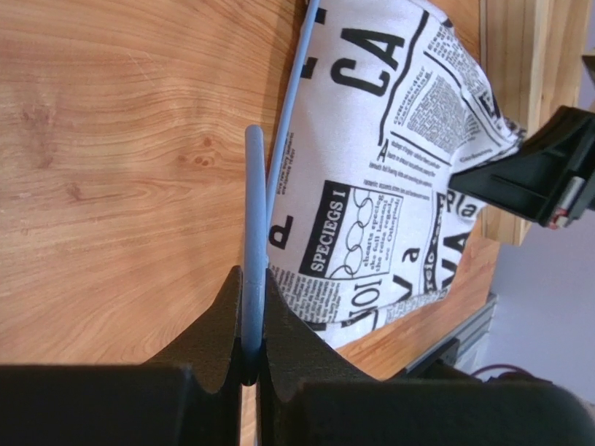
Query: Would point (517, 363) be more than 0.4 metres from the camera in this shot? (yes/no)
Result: yes
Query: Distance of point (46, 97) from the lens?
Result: around 0.178 metres
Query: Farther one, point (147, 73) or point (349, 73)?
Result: point (349, 73)
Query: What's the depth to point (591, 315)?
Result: around 0.843 metres
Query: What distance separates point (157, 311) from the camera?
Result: around 0.254 metres
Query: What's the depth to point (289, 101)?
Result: around 0.282 metres
